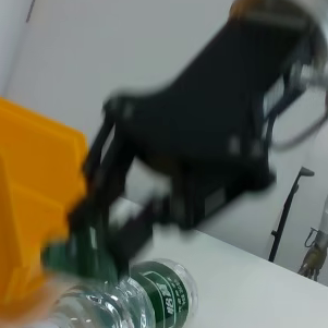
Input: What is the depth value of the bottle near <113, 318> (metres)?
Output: 0.399m
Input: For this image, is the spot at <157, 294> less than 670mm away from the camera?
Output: yes
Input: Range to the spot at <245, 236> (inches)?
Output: 33.8in
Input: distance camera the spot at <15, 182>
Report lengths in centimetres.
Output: 52.9cm
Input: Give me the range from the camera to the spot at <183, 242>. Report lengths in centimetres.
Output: 73.9cm
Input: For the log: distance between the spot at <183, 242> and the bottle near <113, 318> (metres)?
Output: 0.343m
